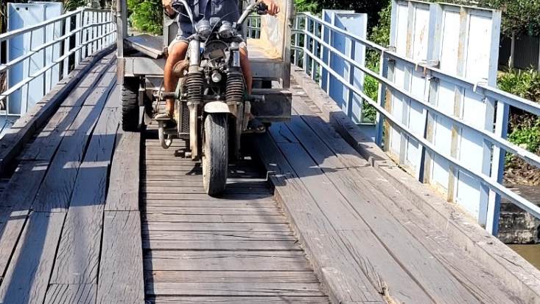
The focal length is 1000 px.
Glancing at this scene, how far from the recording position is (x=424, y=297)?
5315 mm

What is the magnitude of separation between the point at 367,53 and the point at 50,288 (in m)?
25.1

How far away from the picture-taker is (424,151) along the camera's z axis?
7.95 meters

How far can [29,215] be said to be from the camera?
6781 millimetres

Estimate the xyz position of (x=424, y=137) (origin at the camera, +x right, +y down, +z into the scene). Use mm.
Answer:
(1240, -115, 7954)

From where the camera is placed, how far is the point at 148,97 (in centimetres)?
965

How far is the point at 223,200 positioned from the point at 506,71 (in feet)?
70.5

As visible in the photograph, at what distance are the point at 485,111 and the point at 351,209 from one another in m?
1.29

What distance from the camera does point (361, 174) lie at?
851 cm

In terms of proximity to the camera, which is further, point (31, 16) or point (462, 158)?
point (31, 16)

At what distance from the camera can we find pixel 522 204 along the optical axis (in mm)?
5767

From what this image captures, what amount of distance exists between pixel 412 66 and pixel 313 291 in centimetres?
328

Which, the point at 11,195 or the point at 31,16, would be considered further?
the point at 31,16

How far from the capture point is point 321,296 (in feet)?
18.4

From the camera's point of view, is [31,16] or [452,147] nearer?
[452,147]

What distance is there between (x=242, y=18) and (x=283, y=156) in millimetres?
1625

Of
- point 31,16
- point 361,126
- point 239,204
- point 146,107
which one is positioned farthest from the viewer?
point 31,16

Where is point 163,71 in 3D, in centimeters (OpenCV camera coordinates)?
(-102, -77, 950)

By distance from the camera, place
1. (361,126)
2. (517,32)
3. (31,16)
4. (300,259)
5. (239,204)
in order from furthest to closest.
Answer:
(517,32), (31,16), (361,126), (239,204), (300,259)

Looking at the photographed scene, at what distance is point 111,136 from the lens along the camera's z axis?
10.1 metres

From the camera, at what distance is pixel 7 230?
640cm

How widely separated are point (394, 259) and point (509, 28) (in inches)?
978

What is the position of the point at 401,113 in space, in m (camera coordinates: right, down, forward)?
(1.19, -0.35, 9.01)
